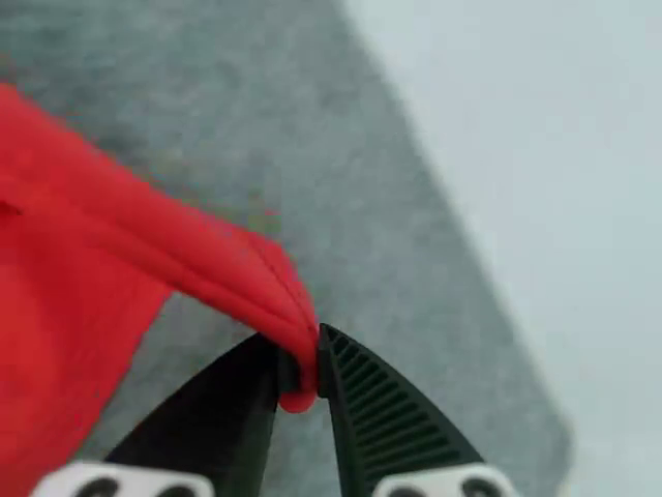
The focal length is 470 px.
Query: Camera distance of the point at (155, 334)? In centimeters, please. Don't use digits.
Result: Seventeen centimetres
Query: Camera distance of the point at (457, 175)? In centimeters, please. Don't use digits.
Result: Thirty-two centimetres
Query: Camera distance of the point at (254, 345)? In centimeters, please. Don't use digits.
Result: Twelve centimetres
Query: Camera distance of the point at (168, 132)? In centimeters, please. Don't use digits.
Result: Nineteen centimetres
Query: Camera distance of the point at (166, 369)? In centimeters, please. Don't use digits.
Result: Eighteen centimetres
